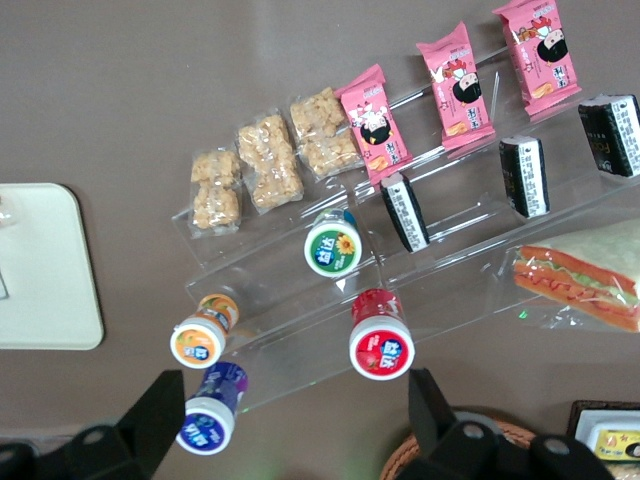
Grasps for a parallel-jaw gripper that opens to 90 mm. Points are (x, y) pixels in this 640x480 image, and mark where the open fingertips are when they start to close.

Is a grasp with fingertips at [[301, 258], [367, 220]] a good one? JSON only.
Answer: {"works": true}

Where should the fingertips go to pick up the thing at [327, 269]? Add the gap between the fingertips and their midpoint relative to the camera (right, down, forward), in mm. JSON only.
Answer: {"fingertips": [[298, 236], [370, 247]], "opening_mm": 75, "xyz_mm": [10, 1, 399]}

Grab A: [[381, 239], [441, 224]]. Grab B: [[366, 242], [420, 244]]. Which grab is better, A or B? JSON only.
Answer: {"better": "A", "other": "blocked"}

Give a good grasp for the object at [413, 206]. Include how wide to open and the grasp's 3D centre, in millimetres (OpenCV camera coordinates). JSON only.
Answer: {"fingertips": [[380, 220], [426, 200]], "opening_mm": 52, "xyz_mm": [84, -32, 411]}

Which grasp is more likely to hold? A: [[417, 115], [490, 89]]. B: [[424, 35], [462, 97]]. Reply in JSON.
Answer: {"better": "A", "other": "finger_hits_object"}

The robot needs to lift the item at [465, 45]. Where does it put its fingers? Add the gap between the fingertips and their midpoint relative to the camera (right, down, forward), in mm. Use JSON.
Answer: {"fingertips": [[420, 100], [485, 99]], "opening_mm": 75, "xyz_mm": [150, -164, 447]}

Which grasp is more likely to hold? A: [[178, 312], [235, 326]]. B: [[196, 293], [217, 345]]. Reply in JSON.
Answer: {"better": "A", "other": "finger_hits_object"}

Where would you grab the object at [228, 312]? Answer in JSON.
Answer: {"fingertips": [[175, 313], [234, 352]]}

